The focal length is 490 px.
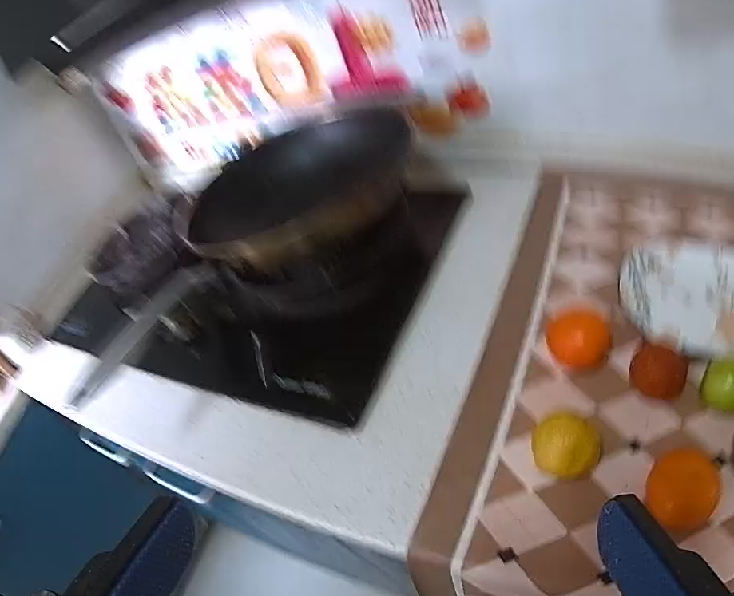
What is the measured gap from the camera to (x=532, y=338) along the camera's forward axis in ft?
1.576

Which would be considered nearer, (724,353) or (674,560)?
(674,560)

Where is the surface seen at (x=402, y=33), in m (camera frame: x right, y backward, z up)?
(0.044, -0.624, 0.378)

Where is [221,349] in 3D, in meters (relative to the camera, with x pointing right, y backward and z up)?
(-0.188, -0.612, -0.063)

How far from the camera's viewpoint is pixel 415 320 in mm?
548

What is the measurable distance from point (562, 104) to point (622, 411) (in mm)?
433

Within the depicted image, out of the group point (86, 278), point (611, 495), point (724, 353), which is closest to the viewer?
point (611, 495)

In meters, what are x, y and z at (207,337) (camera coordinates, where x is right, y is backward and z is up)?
(-0.217, -0.638, -0.050)

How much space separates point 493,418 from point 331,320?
0.773 feet

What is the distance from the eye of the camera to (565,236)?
0.573 meters

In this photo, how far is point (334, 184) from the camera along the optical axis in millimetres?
668

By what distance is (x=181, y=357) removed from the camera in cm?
62.9

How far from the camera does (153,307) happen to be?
446mm

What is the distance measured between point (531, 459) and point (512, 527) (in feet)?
0.214

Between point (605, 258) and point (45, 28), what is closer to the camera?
point (605, 258)

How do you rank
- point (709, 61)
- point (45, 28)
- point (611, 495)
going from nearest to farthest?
point (611, 495)
point (709, 61)
point (45, 28)

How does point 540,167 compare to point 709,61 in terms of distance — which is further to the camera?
point 540,167

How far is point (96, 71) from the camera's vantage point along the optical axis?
87.9 centimetres

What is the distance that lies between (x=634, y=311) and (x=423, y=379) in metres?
0.227

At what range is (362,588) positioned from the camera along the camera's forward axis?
1066mm

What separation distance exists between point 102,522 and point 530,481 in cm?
99.7

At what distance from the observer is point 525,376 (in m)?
0.453

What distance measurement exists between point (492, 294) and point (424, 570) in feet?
1.010
